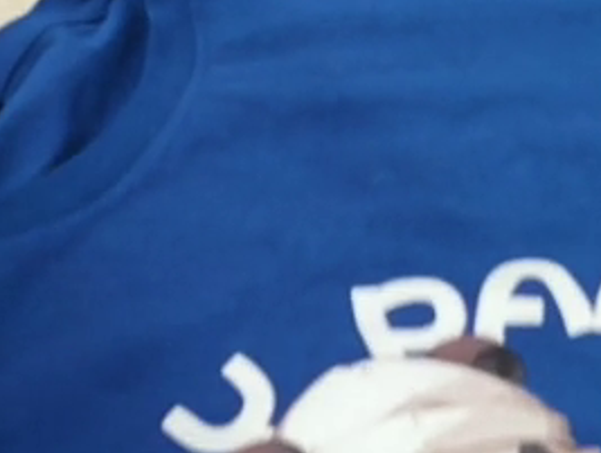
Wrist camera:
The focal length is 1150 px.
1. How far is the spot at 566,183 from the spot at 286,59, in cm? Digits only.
9.8
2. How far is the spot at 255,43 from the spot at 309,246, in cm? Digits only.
8.9
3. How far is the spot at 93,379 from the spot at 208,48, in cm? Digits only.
12.8
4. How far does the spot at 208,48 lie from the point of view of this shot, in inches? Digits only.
14.4
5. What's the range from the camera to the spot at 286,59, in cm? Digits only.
36.3
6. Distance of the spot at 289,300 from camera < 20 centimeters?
No
